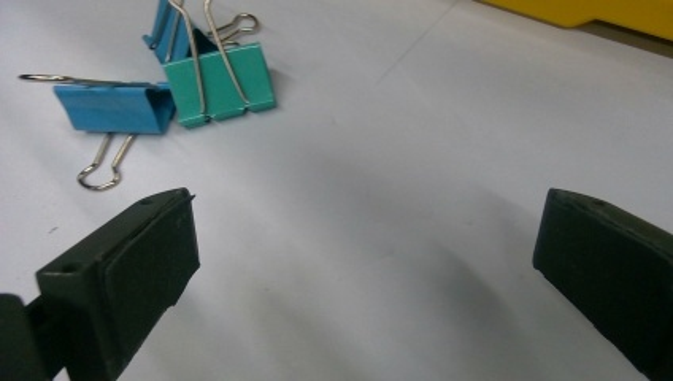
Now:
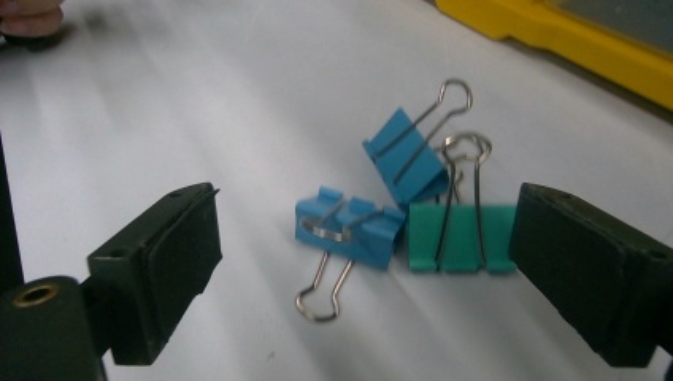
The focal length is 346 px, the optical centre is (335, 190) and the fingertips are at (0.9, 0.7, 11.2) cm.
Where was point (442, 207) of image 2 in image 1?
[193, 60]
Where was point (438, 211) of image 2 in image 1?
[192, 65]
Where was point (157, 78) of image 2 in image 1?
out of view
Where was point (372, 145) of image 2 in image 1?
[151, 37]
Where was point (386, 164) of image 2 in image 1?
[161, 47]
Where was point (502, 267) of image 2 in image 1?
[264, 103]
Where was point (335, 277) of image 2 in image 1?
[117, 151]
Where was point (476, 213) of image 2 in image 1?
[226, 59]
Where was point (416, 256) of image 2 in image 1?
[184, 111]
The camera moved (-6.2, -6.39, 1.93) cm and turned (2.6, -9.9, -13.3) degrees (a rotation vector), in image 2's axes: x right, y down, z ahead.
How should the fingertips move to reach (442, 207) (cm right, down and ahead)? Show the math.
Match in image 1: (193, 60)
Lens distortion: small
With the camera's turn undone = (193, 60) rotated by (-2.6, 9.9, 13.3) degrees = (289, 62)
Disparity in x = 289 - 442 = -153 px
Pixels from centre = 289 - 335 = -46 px
Depth = (focal length * move right - pixels from centre * move ahead) / disparity = (346 * (-6.2) - (-46) * 1.93) / (-153) = (-2145.2 - (-88.78)) / (-153) = -2056.42 / (-153) = 13.4 cm
Right of the camera = (x - centre x) * depth / focal length = (442 - 335) * 13.4 / 346 = 4.1 cm
Down from the camera = (y - centre y) * depth / focal length = (207 - 190) * 13.4 / 346 = 0.7 cm
Offset = (right, down, depth) - fingertips = (4.1, 0.7, 13.4) - (0.9, 0.7, 11.2) = (3.2, 0.0, 2.2) cm
Is that point where the fingertips would close? no
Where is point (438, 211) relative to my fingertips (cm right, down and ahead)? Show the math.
Match in image 1: (192, 65)
Lens distortion: small
With the camera's turn undone = (192, 65) rotated by (-2.6, 9.9, 13.3) degrees = (287, 67)
Disparity in x = 287 - 438 = -151 px
Pixels from centre = 287 - 335 = -48 px
Depth = (focal length * move right - pixels from centre * move ahead) / disparity = (346 * (-6.2) - (-48) * 1.93) / (-151) = (-2145.2 - (-92.64)) / (-151) = -2052.56 / (-151) = 13.6 cm
Right of the camera = (x - centre x) * depth / focal length = (438 - 335) * 13.6 / 346 = 4.0 cm
Down from the camera = (y - centre y) * depth / focal length = (211 - 190) * 13.6 / 346 = 0.8 cm
Offset = (right, down, depth) - fingertips = (4.0, 0.8, 13.6) - (0.9, 0.7, 11.2) = (3.1, 0.1, 2.4) cm
Is that point where the fingertips would close? no
